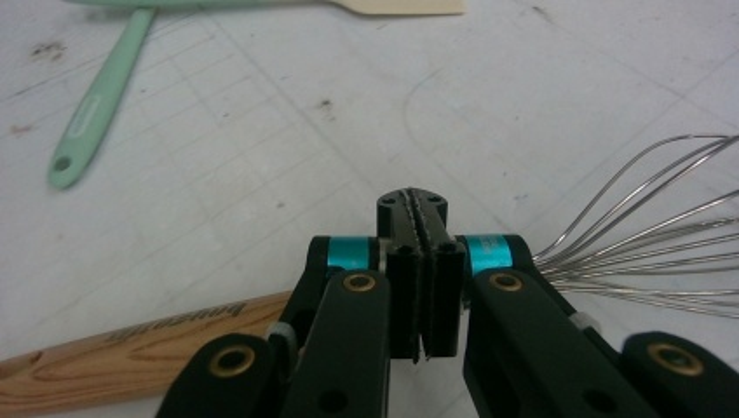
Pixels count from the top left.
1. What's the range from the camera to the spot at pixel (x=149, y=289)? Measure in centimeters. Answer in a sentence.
The range from the camera to the spot at pixel (x=149, y=289) is 12.6cm.
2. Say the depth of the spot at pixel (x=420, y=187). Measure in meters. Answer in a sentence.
Relative to the camera, the spot at pixel (x=420, y=187) sits at a depth of 0.140m.
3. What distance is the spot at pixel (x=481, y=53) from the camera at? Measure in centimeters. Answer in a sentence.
From the viewpoint of this photo, the spot at pixel (x=481, y=53) is 17.5cm away.
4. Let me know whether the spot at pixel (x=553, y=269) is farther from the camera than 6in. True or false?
False.
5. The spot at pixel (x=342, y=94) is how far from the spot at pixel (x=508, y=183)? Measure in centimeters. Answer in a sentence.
The spot at pixel (x=342, y=94) lies at a distance from the spot at pixel (x=508, y=183) of about 8.0cm.
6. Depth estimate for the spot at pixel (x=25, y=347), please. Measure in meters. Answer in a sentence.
Along the camera's viewing axis, the spot at pixel (x=25, y=347) is 0.119m out.
